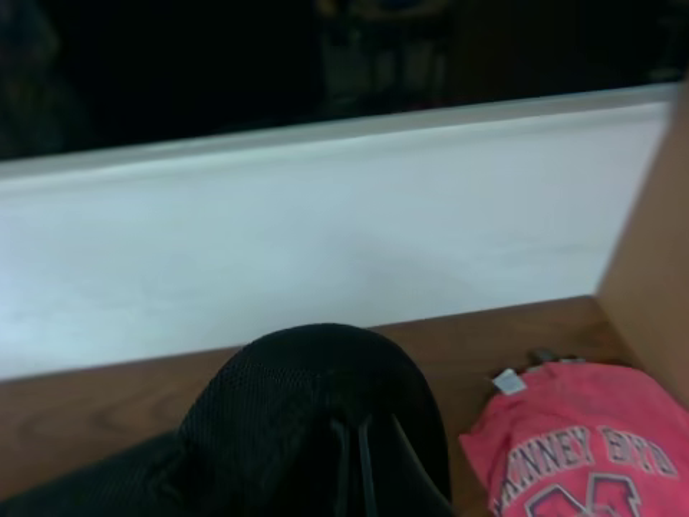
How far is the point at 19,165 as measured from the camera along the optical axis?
0.601 m

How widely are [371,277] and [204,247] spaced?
0.266 metres

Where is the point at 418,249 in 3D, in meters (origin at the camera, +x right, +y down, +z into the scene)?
(0.118, -0.015, 0.738)

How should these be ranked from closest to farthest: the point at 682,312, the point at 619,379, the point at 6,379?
the point at 682,312 < the point at 619,379 < the point at 6,379

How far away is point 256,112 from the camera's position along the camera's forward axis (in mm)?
606

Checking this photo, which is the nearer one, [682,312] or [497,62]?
[497,62]

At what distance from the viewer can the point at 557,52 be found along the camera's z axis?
0.601 m

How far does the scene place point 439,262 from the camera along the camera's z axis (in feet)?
2.505

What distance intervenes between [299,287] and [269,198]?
17.9 cm

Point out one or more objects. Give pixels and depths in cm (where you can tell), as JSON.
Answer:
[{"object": "white wall", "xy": [257, 244], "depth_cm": 69.3}, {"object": "black T-shirt", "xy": [300, 395]}]

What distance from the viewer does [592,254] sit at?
31.46 inches

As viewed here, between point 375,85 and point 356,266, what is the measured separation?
27.9 cm

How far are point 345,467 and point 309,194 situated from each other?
594 mm

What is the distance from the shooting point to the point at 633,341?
0.766m

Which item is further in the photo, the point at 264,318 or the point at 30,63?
the point at 264,318

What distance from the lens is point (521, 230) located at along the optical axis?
0.740m

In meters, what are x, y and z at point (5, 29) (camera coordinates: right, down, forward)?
(-0.371, -0.250, 0.509)

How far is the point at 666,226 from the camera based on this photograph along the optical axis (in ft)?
2.180
